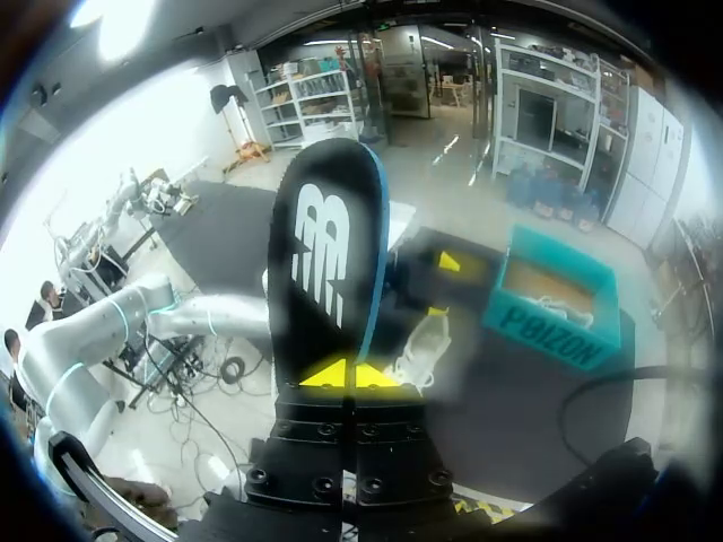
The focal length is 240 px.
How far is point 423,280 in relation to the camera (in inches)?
16.00

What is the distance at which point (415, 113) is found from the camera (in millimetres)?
4518

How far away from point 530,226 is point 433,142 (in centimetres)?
237.7

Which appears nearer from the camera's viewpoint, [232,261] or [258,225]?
[232,261]

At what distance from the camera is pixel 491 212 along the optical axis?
2.06m

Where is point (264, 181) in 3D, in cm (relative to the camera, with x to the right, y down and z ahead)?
(-143.9, -149.3, 346.0)

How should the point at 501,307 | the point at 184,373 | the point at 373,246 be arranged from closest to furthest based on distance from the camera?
the point at 373,246 → the point at 501,307 → the point at 184,373

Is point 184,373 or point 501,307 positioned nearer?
point 501,307

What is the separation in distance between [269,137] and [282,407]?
5556mm

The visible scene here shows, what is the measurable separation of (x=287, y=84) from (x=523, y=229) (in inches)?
181.73

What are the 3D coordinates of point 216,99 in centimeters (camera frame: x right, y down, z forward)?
(-255.5, -322.5, 298.1)

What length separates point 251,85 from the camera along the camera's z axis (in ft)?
11.08

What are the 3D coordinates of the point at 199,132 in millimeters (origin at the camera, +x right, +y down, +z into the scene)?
(-2853, -2604, 3137)

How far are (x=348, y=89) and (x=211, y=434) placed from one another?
403.2 centimetres

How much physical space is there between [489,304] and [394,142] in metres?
3.85

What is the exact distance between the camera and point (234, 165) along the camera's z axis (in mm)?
4172

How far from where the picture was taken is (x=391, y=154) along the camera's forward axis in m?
3.28

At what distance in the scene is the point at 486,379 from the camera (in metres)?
0.48

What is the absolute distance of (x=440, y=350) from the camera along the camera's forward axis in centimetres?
52.1

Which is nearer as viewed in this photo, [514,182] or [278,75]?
[514,182]

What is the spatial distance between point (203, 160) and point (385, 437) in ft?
16.35

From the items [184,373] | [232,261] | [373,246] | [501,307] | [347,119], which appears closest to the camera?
[373,246]

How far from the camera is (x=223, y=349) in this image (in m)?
1.53
